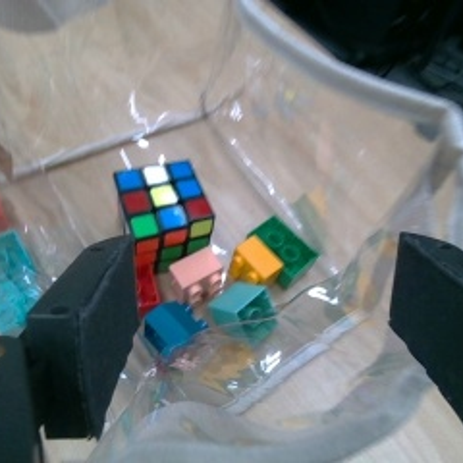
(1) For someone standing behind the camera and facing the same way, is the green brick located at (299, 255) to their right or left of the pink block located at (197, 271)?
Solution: right
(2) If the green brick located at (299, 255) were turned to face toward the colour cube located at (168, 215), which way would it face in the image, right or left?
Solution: left
